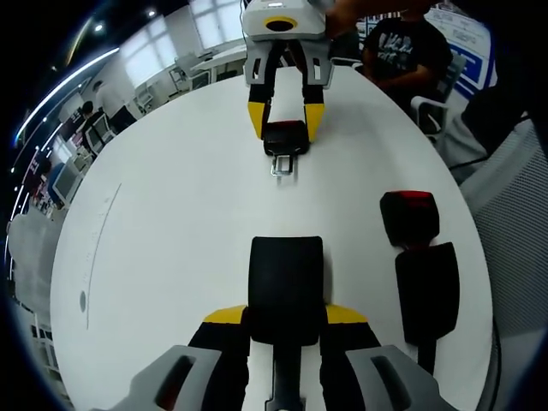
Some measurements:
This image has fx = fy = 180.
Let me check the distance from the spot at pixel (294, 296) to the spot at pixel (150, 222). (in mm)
199 mm

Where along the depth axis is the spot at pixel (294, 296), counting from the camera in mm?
98 mm

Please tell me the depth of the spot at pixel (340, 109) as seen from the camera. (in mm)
245 mm

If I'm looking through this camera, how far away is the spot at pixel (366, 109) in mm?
242 mm

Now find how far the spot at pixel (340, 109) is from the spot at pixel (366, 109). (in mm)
48 mm

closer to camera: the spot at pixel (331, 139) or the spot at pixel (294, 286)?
the spot at pixel (294, 286)

